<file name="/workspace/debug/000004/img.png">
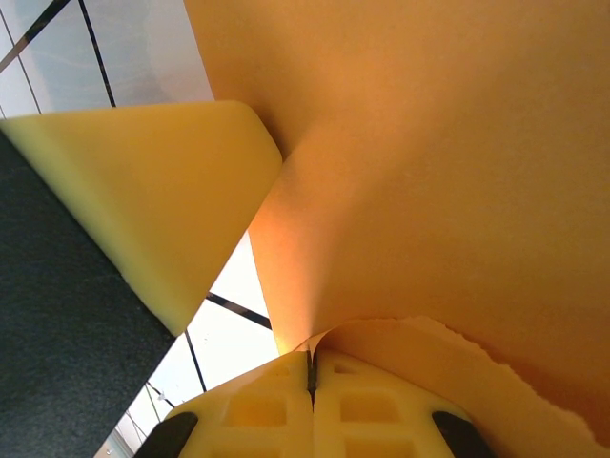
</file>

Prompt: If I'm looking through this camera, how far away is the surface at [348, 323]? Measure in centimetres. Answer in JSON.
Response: {"value_cm": 7.9}

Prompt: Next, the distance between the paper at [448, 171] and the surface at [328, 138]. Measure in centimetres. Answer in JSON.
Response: {"value_cm": 2.2}

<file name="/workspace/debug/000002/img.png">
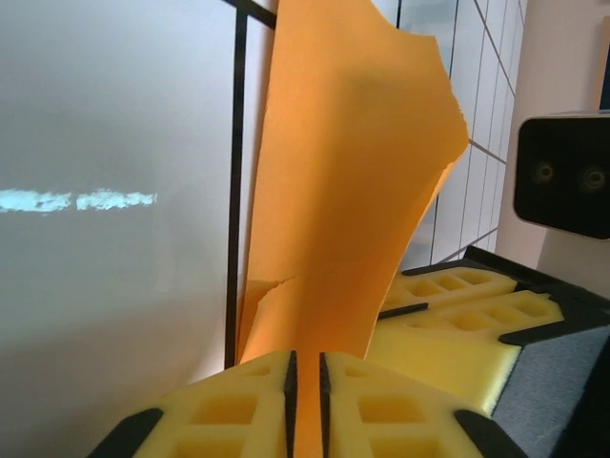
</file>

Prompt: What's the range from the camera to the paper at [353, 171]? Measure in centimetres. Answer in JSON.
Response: {"value_cm": 11.8}

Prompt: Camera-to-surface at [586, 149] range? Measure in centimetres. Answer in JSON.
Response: {"value_cm": 12.8}

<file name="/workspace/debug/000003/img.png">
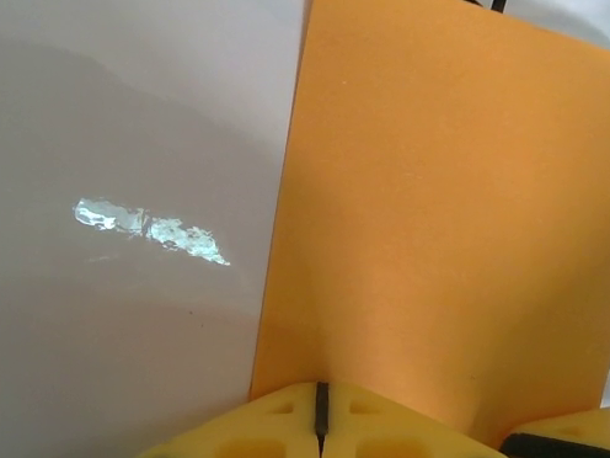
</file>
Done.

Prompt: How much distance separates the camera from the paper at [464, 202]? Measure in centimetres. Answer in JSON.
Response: {"value_cm": 10.7}

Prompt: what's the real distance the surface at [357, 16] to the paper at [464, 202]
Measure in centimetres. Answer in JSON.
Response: {"value_cm": 4.6}

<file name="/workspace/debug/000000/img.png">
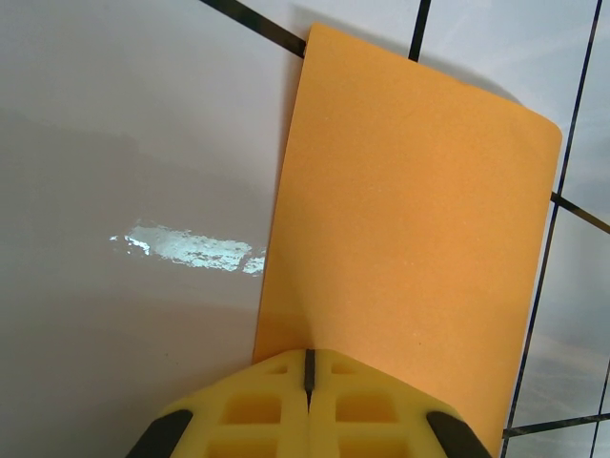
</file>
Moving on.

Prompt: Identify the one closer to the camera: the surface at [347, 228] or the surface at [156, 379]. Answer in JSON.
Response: {"value": "surface at [156, 379]"}

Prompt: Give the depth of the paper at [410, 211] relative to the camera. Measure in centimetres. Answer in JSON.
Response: {"value_cm": 10.7}

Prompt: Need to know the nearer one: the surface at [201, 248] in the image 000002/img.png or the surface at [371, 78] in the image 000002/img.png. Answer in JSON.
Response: {"value": "surface at [201, 248] in the image 000002/img.png"}

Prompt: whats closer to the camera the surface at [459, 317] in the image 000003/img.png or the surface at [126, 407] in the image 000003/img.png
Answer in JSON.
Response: {"value": "surface at [126, 407] in the image 000003/img.png"}

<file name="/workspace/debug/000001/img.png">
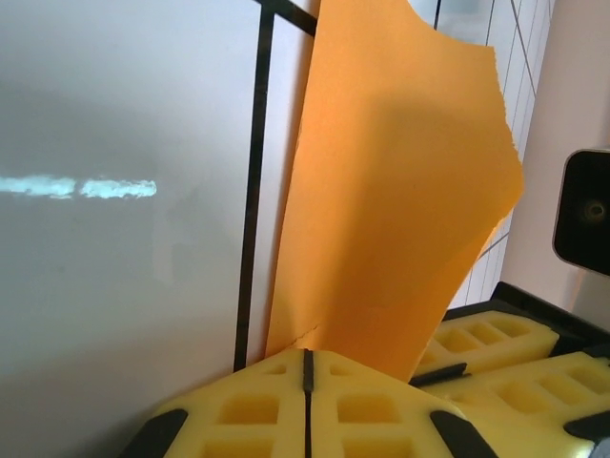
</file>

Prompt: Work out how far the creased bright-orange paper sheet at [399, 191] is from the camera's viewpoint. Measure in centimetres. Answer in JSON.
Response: {"value_cm": 10.5}

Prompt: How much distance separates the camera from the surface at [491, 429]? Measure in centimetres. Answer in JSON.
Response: {"value_cm": 8.2}

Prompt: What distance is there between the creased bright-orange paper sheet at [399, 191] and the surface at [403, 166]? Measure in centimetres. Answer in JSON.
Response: {"value_cm": 0.7}

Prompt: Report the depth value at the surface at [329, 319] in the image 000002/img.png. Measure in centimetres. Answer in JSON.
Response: {"value_cm": 11.4}

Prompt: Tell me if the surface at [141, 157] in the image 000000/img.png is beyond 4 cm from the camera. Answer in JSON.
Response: {"value": true}

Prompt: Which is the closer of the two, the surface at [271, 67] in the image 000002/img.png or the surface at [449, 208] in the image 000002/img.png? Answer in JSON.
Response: {"value": "surface at [271, 67] in the image 000002/img.png"}

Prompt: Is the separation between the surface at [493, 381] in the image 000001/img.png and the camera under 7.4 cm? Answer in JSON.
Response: {"value": false}

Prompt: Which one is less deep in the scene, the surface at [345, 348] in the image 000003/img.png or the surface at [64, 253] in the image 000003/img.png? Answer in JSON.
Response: {"value": "surface at [64, 253] in the image 000003/img.png"}

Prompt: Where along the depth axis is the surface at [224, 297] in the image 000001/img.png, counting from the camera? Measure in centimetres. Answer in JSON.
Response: {"value_cm": 7.6}

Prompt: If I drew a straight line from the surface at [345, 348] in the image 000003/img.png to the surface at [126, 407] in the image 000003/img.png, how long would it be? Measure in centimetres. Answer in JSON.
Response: {"value_cm": 4.1}

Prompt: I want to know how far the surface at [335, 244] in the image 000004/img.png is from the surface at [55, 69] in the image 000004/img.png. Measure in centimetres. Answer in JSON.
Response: {"value_cm": 15.1}

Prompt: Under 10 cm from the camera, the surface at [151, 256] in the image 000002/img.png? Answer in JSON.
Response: {"value": true}

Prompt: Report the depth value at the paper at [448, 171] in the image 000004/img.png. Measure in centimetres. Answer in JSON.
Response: {"value_cm": 5.3}

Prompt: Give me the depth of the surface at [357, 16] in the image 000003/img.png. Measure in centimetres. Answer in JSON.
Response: {"value_cm": 8.4}

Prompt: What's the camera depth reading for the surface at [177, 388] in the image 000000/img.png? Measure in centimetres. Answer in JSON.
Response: {"value_cm": 7.8}

